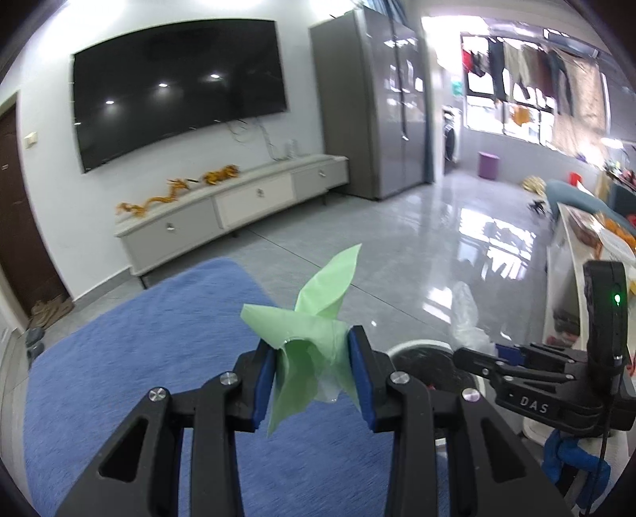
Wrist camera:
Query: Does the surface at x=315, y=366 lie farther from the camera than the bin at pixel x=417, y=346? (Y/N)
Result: N.
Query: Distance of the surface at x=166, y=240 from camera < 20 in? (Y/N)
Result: N.
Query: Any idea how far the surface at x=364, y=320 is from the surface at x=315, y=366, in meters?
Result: About 0.855 m.
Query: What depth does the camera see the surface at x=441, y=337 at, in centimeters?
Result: About 80.3 cm.
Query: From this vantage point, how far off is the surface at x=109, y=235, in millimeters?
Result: About 1174 mm.
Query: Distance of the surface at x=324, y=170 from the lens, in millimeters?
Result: About 1851 mm.
